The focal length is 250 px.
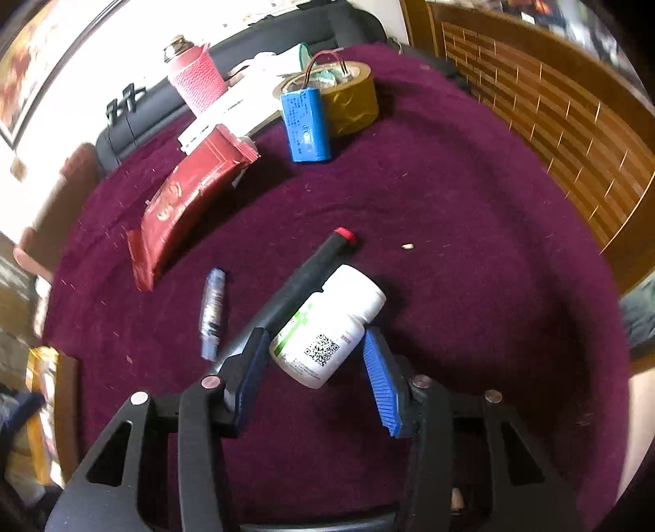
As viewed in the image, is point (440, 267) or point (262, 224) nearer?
point (440, 267)

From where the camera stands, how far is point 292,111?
0.18 m

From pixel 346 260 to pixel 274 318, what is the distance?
5.7cm

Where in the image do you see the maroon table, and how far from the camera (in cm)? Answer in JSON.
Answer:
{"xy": [471, 246], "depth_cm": 13.4}

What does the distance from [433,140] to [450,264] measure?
12.0 cm

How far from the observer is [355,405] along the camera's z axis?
117 mm

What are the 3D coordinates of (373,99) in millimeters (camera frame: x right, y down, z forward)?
(59, -169, 205)

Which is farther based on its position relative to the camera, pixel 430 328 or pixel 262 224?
pixel 262 224

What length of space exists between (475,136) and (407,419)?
223mm

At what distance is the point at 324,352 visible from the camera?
0.11m

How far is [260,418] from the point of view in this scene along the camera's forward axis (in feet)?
0.42

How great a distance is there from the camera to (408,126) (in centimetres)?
19.8

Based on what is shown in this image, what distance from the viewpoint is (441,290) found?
0.427 feet

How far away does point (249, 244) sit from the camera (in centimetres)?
19.1

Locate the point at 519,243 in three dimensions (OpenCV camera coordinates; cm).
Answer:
(13.0, -1.7, 12.1)

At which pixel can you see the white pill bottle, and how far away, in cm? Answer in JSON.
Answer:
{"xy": [328, 325], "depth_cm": 11.0}

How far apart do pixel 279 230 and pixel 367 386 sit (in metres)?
0.12

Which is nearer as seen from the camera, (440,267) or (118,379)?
(440,267)

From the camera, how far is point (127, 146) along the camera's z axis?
1.06 meters
